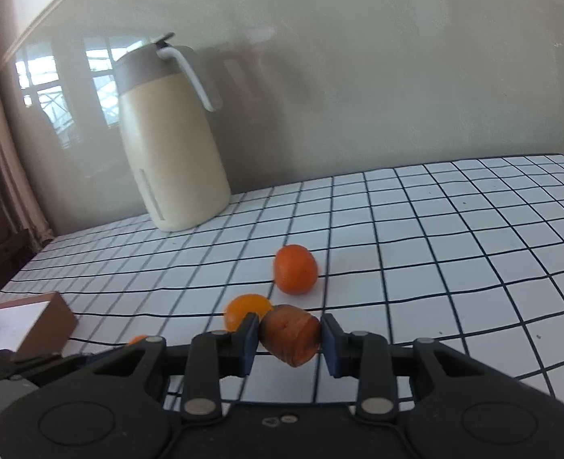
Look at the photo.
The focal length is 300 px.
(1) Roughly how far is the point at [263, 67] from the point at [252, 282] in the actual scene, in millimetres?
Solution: 338 millimetres
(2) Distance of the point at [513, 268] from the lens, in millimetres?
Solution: 190 millimetres
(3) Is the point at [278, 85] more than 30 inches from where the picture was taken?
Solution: No
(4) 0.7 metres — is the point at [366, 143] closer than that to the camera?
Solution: Yes
